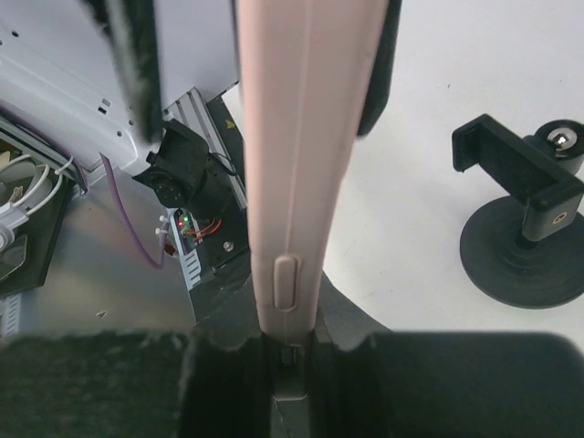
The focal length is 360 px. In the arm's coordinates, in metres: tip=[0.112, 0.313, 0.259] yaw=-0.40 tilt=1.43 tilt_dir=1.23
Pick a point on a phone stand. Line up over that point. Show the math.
Phone stand: pixel (521, 266)
Going straight down, the gripper lands at: (395, 360)
Error right in the image ≈ 0.125 m
Error up in the image ≈ 0.068 m
Image right, in the arm's axes = (cos(yaw), sin(yaw)) = (cos(-0.40), sin(-0.40)) = (0.921, -0.389)
Image up, in the arm's axes = (-sin(yaw), cos(yaw)) = (0.389, 0.921)
Move = error right × image right + error up × image up = 0.125 × (0.921, -0.389) + 0.068 × (0.389, 0.921) = (0.142, 0.014) m
New position = tip + move = (0.112, 0.313) + (0.142, 0.014) = (0.254, 0.327) m
Distance to move = √(0.142² + 0.014²) = 0.143 m
Lined up before the move (within 0.02 m)? 0.143 ≥ 0.02, so no
